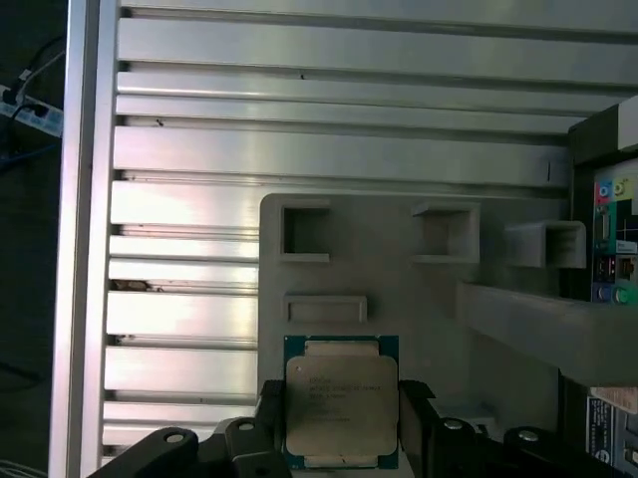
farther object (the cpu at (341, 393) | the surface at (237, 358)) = surface at (237, 358)
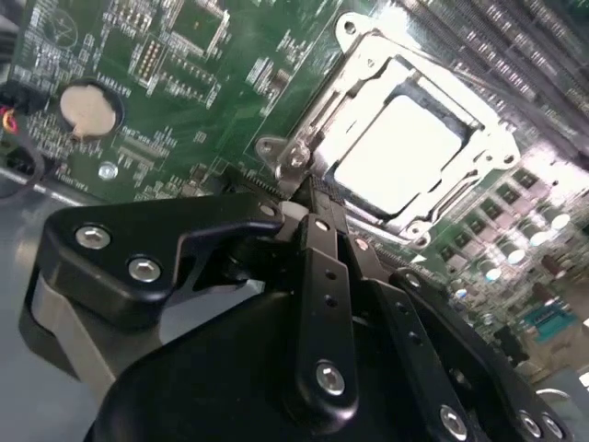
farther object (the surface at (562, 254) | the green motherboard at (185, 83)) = surface at (562, 254)
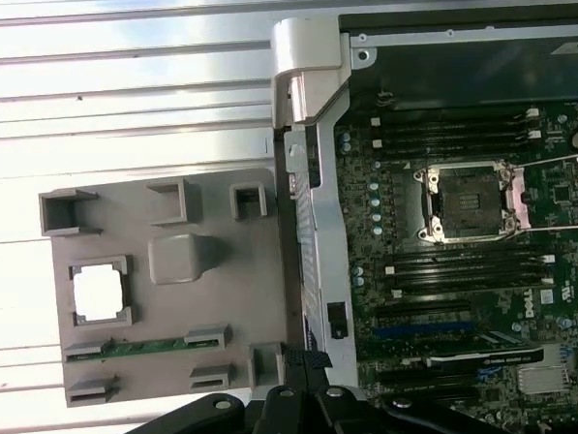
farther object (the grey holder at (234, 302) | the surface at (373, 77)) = grey holder at (234, 302)
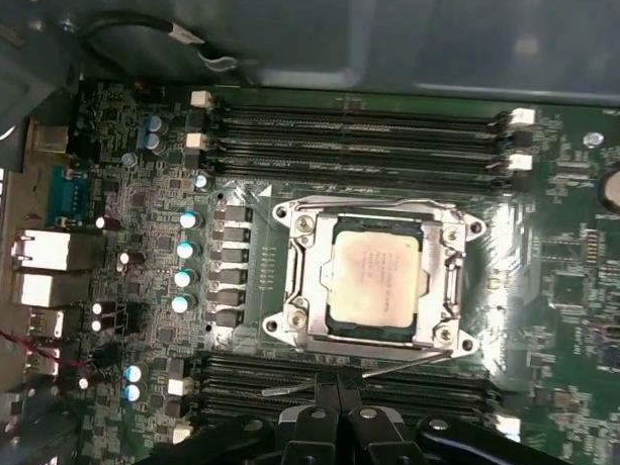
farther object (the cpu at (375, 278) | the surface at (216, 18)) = cpu at (375, 278)
